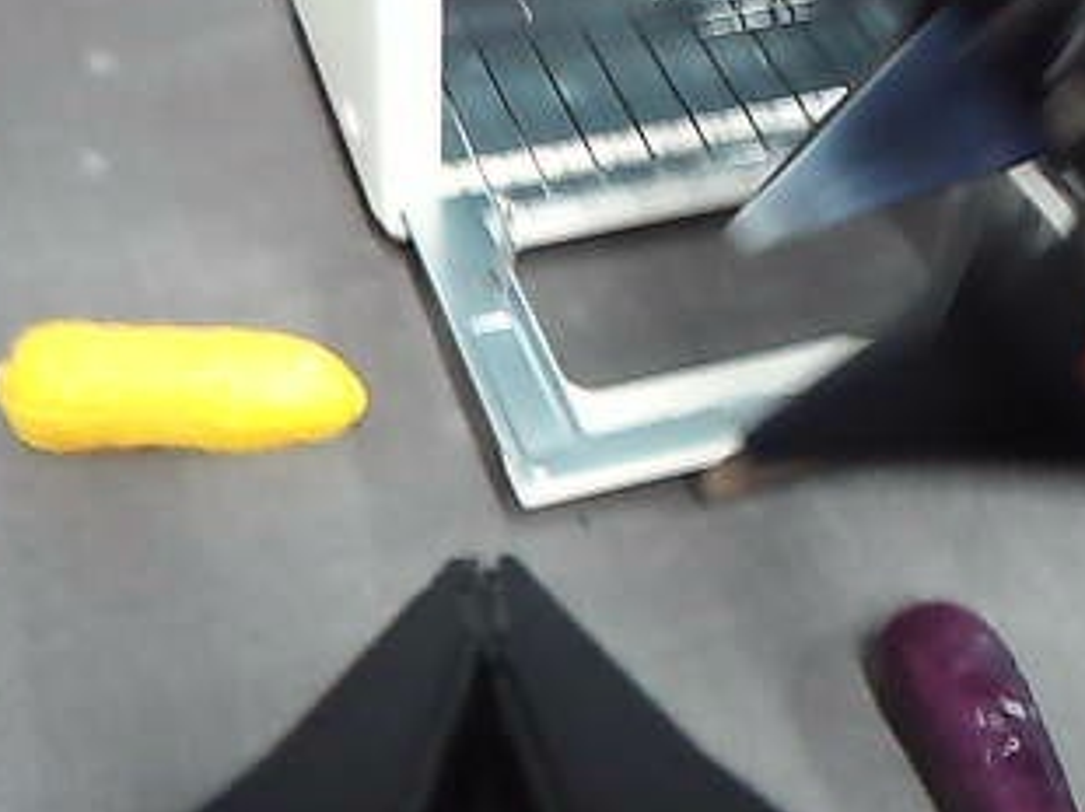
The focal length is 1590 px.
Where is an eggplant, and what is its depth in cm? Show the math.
Pixel: (964, 715)
Edges: (931, 795), (1047, 738)
Apparent size = √((1047 - 931)² + (795 - 738)²) = 129 px
Actual size ≈ 4.0 cm
Distance from the camera = focal length × actual size / apparent size = 1590 × 4.0 / 129 = 49.3 cm
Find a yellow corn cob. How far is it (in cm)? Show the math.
Pixel: (78, 383)
Edges: (180, 327), (180, 446)
Apparent size = 446 - 327 = 119 px
Actual size ≈ 4.5 cm
Distance from the camera = focal length × actual size / apparent size = 1590 × 4.5 / 119 = 60.1 cm
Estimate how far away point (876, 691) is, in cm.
54.7
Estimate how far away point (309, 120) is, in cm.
74.6
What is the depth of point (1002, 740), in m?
0.49
